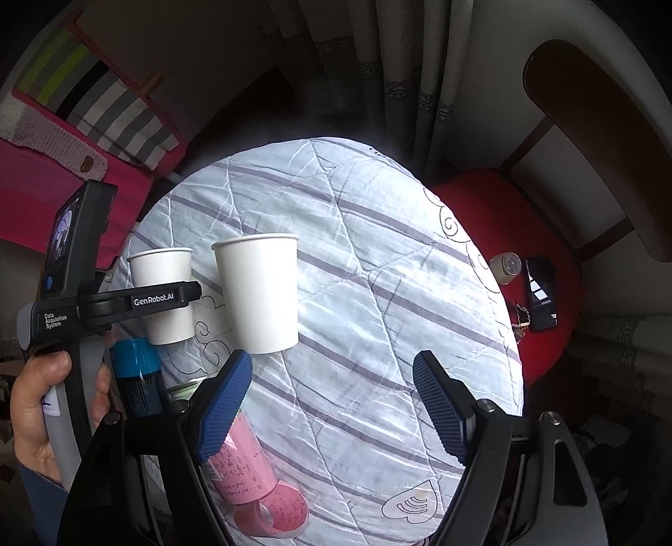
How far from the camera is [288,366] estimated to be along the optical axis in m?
0.231

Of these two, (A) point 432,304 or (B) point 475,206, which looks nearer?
(A) point 432,304

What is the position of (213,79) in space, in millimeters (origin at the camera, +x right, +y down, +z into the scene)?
(-567, -1003, 844)

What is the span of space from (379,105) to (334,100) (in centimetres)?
29.2

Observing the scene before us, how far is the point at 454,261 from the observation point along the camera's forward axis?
0.686ft

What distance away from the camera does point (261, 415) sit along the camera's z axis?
9.14 inches

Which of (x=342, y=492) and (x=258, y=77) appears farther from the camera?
(x=258, y=77)

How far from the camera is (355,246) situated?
22.5 cm

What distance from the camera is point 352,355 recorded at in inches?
8.62

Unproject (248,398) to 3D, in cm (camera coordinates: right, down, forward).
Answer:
(-8.4, 11.2, 23.6)

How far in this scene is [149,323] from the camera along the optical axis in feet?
0.669

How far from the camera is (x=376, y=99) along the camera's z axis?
2.141 feet

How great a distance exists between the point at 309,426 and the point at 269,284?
143mm

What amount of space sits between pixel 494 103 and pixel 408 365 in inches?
23.95

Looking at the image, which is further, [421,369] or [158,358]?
[158,358]

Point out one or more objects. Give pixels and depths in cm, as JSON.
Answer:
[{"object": "blue tumbler", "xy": [136, 370], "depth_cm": 21.7}]

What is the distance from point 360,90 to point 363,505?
1095 millimetres

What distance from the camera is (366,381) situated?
0.215 m
